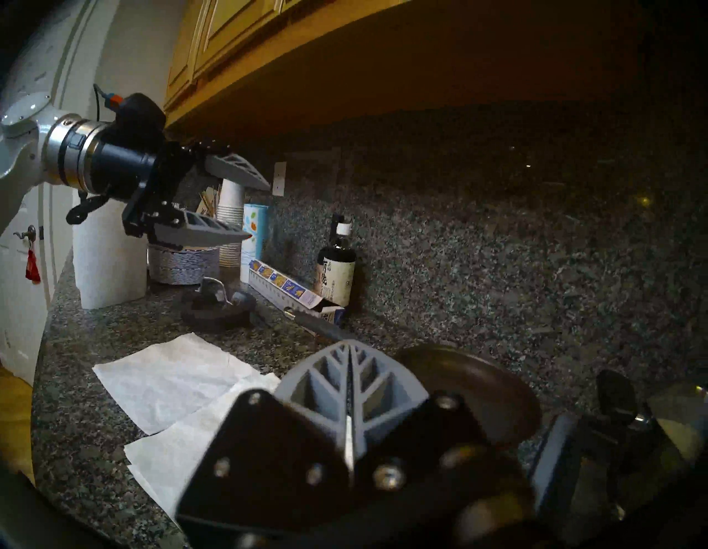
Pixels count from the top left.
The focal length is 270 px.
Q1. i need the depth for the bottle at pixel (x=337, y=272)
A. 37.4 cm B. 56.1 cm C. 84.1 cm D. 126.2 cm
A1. B. 56.1 cm

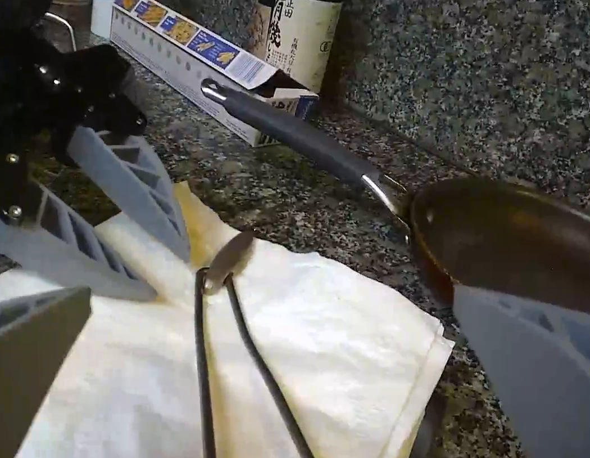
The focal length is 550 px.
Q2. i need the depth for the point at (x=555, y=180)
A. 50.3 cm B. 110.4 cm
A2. A. 50.3 cm

